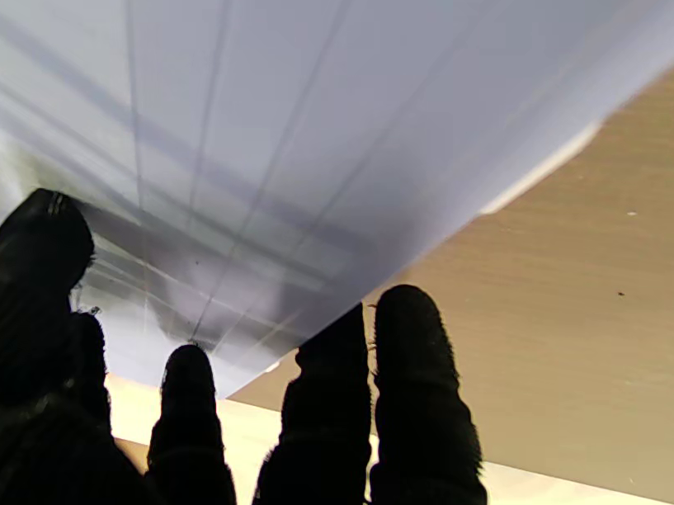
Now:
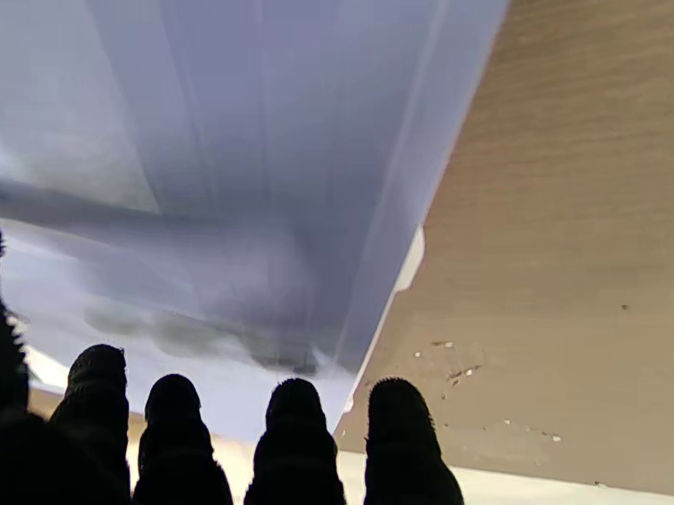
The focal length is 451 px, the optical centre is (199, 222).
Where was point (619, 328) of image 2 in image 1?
[593, 316]
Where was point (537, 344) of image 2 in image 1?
[490, 322]
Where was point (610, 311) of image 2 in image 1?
[601, 296]
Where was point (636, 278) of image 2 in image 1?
[668, 261]
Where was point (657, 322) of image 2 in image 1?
[640, 316]
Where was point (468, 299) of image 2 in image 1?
[449, 258]
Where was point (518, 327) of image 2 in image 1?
[484, 300]
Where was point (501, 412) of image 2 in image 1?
hidden
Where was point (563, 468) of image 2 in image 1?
hidden
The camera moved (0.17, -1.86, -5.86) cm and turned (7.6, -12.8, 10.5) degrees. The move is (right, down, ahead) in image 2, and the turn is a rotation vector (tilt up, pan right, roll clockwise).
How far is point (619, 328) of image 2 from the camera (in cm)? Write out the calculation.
Match in image 1: (593, 316)
Lens distortion: small
Without the rotation = (593, 316) rotated by (-7.6, 12.8, -10.5) degrees = (859, 308)
Parallax in x = 859 - 619 = 240 px
Pixels from centre = 859 - 199 = 660 px
Depth = (focal length * move right - pixels from centre * move ahead) / parallax = (451 * 0.17 - 660 * (-5.86)) / 240 = (76.67 - (-3867.6)) / 240 = 3944.27 / 240 = 16.4 cm
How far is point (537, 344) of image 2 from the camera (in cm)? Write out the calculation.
Match in image 1: (490, 322)
Lens distortion: small
Without the rotation = (490, 322) rotated by (-7.6, 12.8, -10.5) degrees = (700, 335)
Parallax in x = 700 - 537 = 163 px
Pixels from centre = 700 - 199 = 501 px
Depth = (focal length * move right - pixels from centre * move ahead) / parallax = (451 * 0.17 - 501 * (-5.86)) / 163 = (76.67 - (-2935.86)) / 163 = 3012.53 / 163 = 18.5 cm
